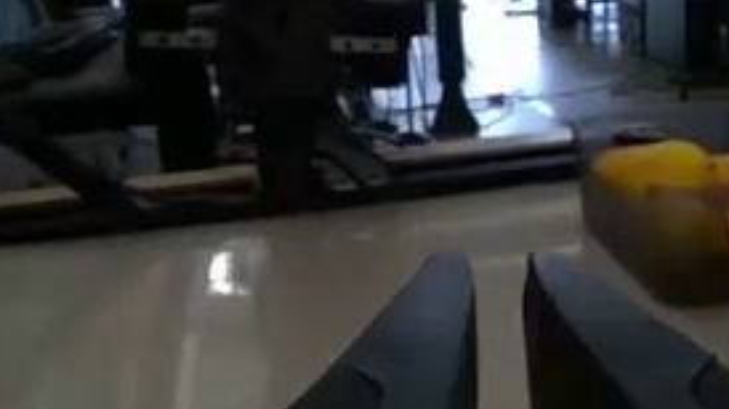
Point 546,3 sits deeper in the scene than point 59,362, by 429.9 centimeters.
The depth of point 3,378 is 52.3 centimeters.
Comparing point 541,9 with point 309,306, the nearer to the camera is point 309,306.
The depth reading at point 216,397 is 48.2 centimeters.
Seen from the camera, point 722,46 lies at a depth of 425.1 centimeters.
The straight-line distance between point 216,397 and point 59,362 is 11.4 centimeters.
